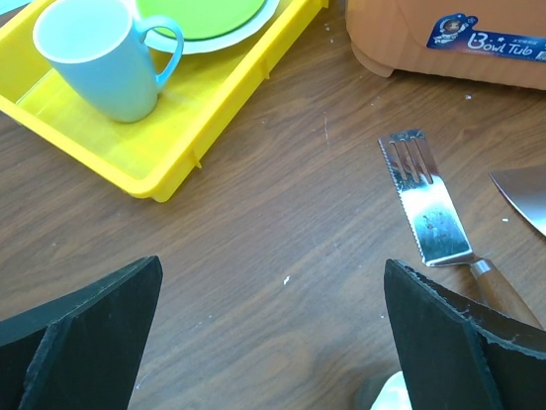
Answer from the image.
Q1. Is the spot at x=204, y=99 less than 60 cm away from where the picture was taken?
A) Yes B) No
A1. A

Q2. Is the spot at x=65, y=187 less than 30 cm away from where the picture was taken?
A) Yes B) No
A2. B

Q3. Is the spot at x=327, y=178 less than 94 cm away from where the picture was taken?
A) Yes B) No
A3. A

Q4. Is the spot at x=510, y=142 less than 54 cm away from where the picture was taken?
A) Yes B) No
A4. A

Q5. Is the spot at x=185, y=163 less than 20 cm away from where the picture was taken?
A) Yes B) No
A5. B

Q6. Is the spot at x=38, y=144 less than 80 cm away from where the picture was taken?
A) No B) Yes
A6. B

